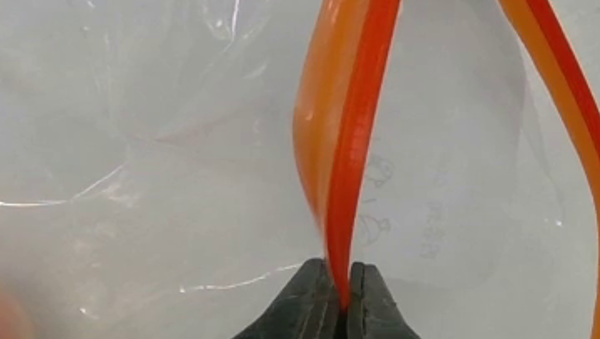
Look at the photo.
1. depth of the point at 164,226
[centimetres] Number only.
31.4
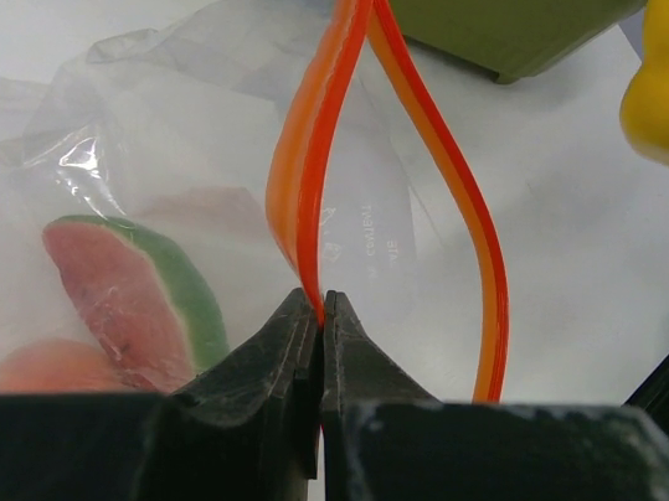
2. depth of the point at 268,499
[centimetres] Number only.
6.3
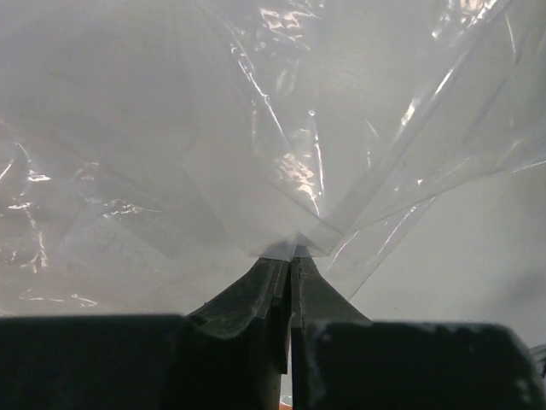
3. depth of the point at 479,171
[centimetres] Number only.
35.9
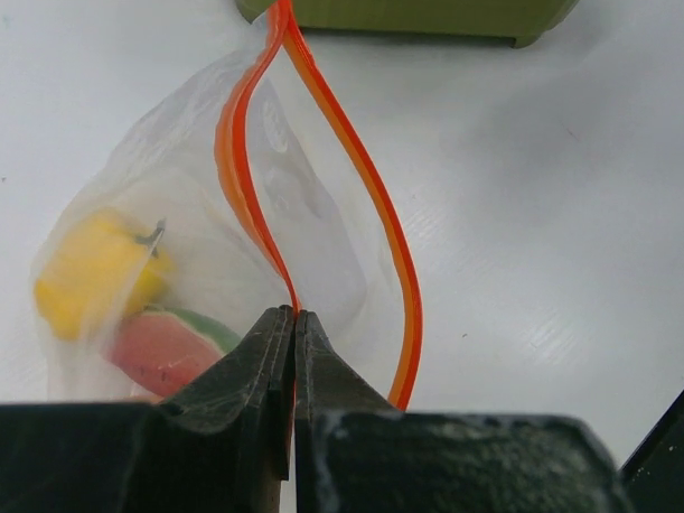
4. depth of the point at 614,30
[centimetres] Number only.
54.7
